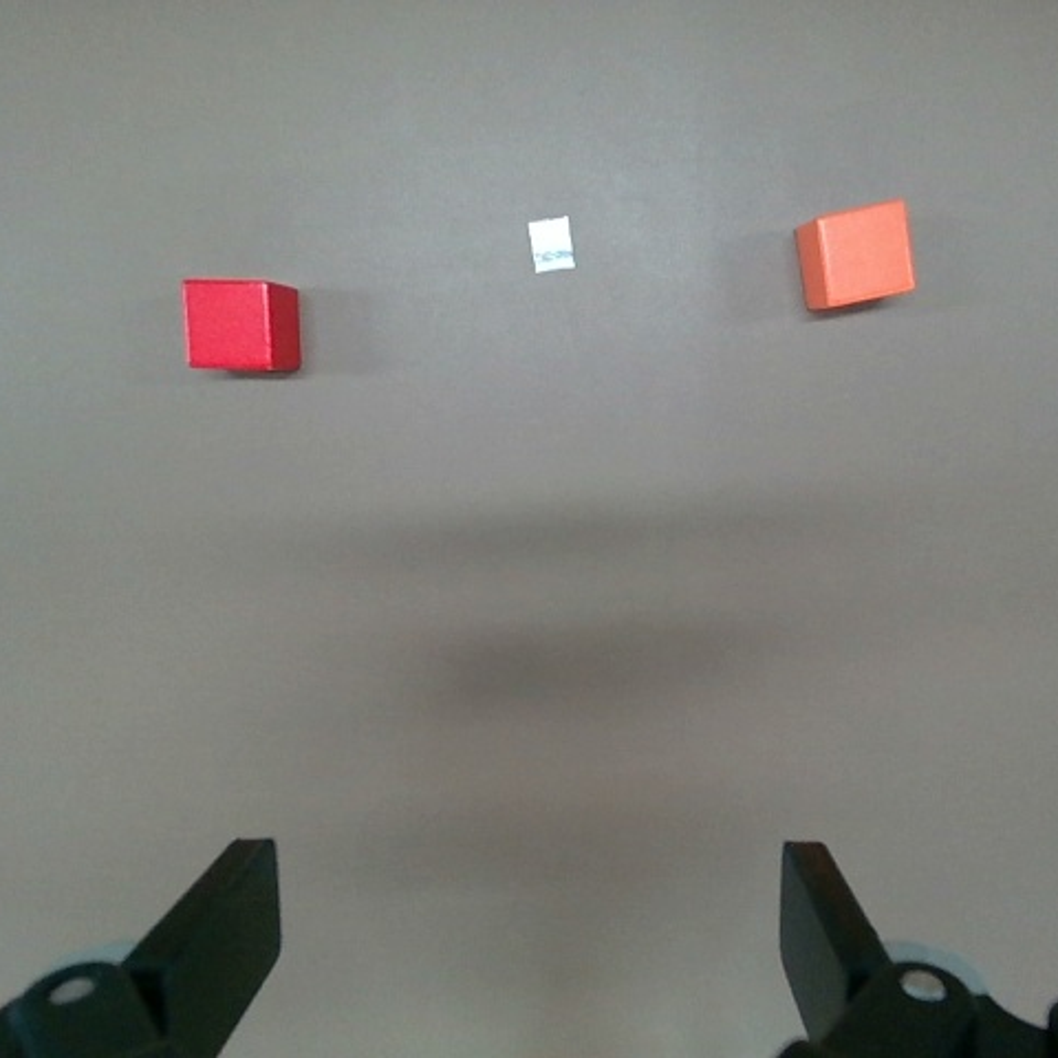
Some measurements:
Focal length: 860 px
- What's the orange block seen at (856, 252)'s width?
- Maybe 5.9 cm.
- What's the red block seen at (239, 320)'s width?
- Maybe 6.1 cm.
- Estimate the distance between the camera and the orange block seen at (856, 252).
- 46.8 cm, roughly.
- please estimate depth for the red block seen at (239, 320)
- The red block seen at (239, 320) sits about 47.7 cm away.
